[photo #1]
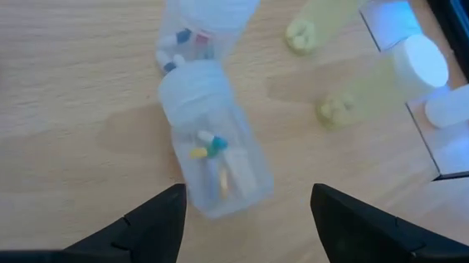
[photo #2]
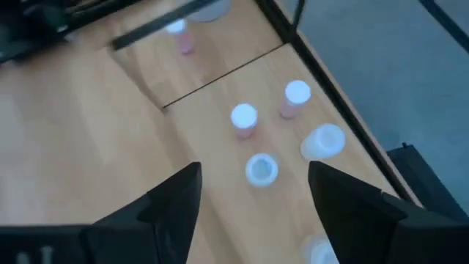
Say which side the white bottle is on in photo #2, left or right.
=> right
